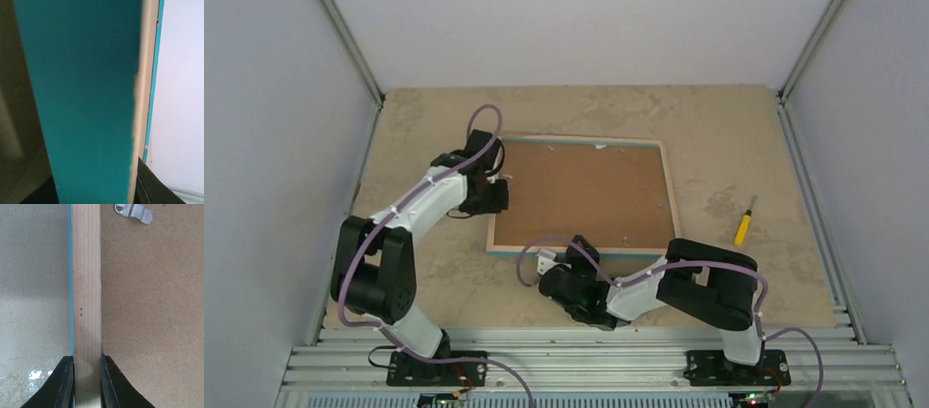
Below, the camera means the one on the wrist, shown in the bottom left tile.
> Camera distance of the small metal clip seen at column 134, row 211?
Looks like 14.7 cm.
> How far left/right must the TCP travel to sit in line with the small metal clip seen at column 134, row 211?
Roughly 4.2 cm to the right.
